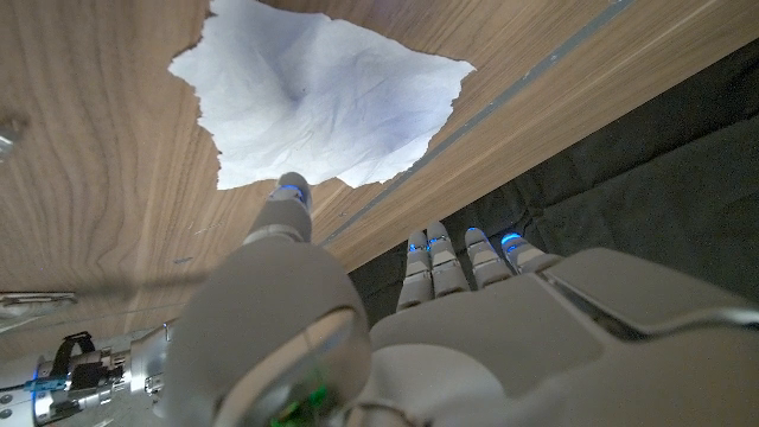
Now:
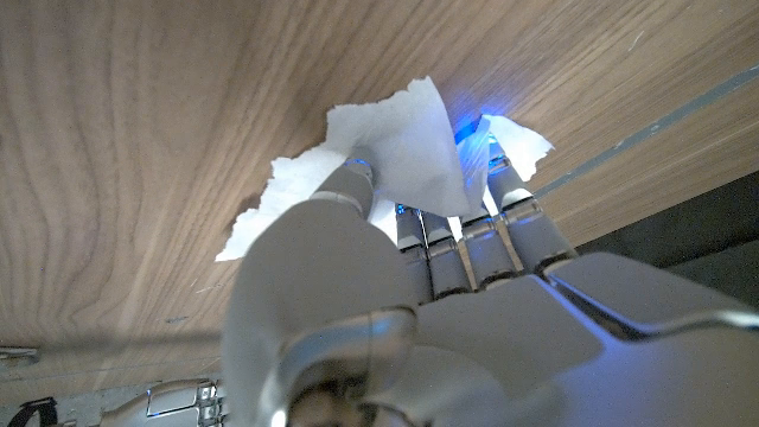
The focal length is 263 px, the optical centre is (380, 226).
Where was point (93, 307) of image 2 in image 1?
[114, 253]
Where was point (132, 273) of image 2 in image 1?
[140, 220]
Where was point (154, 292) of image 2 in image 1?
[160, 234]
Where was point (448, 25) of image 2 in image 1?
out of view
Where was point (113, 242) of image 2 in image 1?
[122, 195]
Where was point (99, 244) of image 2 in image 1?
[111, 198]
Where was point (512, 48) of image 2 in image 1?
out of view
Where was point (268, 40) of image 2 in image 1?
out of view
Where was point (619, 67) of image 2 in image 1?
out of view
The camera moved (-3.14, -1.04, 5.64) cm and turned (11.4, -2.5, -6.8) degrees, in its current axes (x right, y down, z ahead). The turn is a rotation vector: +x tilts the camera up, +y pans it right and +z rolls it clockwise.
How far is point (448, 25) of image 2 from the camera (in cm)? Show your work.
Match in image 1: out of view, so can't triangulate
Depth by eye ≈ 8.3 cm
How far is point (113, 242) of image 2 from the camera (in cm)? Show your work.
Match in image 1: (122, 195)
Lens distortion: small
With the camera's turn undone = (122, 195) rotated by (-11.4, 2.5, 6.8) degrees = (149, 219)
Shift in x = 149 - 113 = 36 px
Pixels from centre = 149 - 380 = -231 px
Depth = (focal length * move right - pixels from centre * move ahead) / shift = (263 * (-3.14) - (-231) * 5.64) / 36 = (-825.82 - (-1302.84)) / 36 = 477.02 / 36 = 13.3 cm
